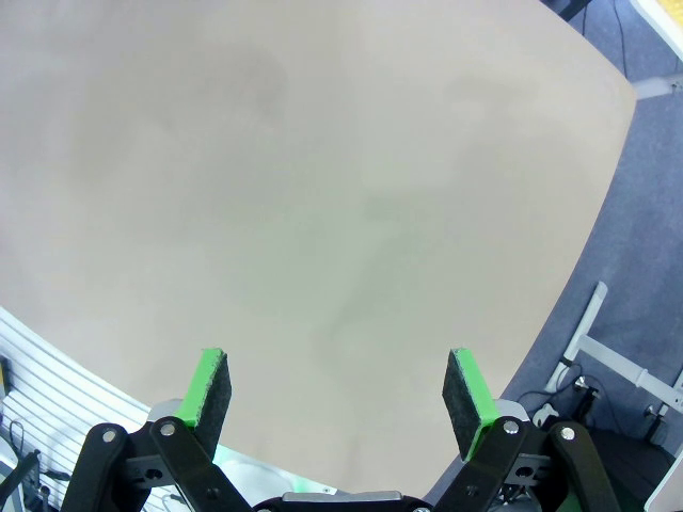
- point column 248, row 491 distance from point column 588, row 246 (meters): 1.428
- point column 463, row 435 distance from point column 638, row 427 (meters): 2.190
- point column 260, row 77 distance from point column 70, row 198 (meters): 0.225
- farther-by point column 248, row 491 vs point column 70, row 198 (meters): 0.099
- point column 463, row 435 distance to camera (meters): 0.108
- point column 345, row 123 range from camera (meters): 0.333
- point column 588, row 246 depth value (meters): 1.295
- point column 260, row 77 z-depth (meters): 0.319
